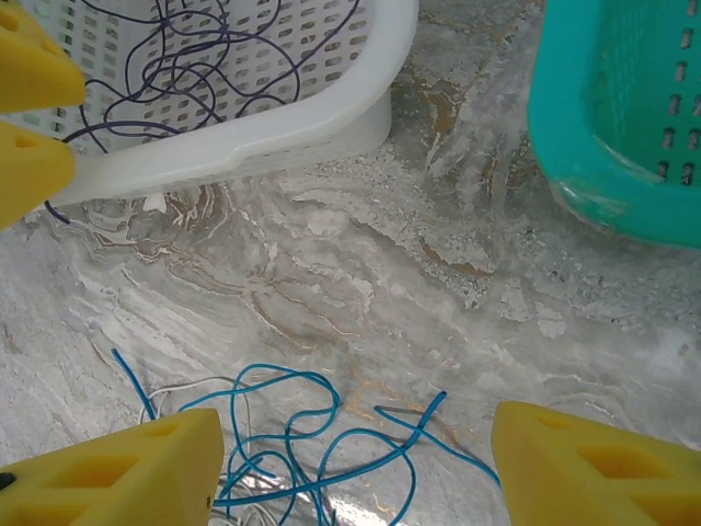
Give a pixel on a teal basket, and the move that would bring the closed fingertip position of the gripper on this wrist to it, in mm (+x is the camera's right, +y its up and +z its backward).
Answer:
[592,133], offset (55, 66, -6)

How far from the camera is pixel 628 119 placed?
18.7 centimetres

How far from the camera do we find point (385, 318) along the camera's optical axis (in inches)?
8.68

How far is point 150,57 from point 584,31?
298 millimetres

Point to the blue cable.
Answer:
(319, 384)

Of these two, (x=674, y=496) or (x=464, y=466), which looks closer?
(x=674, y=496)

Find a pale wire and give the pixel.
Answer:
(197,385)

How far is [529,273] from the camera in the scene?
198mm

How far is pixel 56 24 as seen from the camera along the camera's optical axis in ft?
0.903

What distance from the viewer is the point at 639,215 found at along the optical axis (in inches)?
3.65

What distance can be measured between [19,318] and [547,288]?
0.373 m

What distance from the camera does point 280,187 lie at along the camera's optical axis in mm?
256

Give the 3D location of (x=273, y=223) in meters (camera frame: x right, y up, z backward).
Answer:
(-0.047, 0.024, -0.254)

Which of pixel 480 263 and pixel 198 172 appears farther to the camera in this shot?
pixel 480 263

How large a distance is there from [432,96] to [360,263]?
97 mm

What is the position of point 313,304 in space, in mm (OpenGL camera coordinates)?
(-21, -22, -237)

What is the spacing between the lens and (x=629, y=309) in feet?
0.593

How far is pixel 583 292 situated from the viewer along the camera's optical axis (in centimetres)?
18.8

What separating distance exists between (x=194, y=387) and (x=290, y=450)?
74 millimetres

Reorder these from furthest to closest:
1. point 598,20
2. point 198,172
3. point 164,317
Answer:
1. point 164,317
2. point 198,172
3. point 598,20
